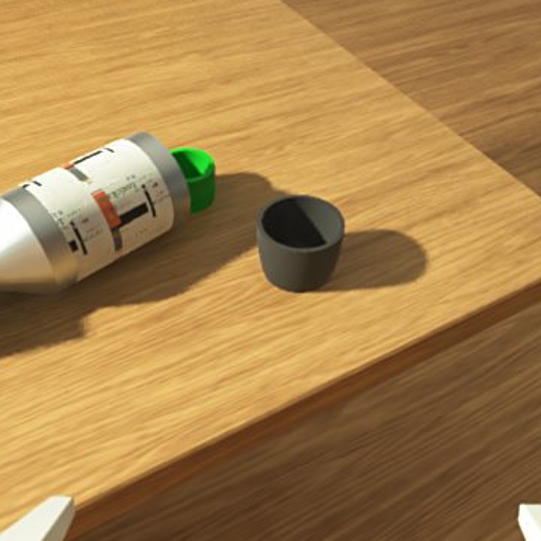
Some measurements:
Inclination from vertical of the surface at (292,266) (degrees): 3 degrees
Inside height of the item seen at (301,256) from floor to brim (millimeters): 37 mm
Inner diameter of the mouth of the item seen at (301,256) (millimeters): 51 mm
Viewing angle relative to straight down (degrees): 46 degrees
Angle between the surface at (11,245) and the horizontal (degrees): 51 degrees
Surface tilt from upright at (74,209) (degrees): 52 degrees
